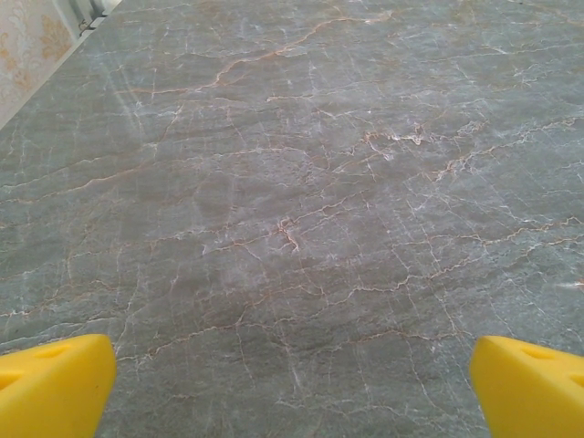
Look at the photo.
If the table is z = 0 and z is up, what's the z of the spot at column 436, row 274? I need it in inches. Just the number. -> 0.0
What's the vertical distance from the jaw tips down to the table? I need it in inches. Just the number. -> 2.5
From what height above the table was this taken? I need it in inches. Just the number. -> 6.3
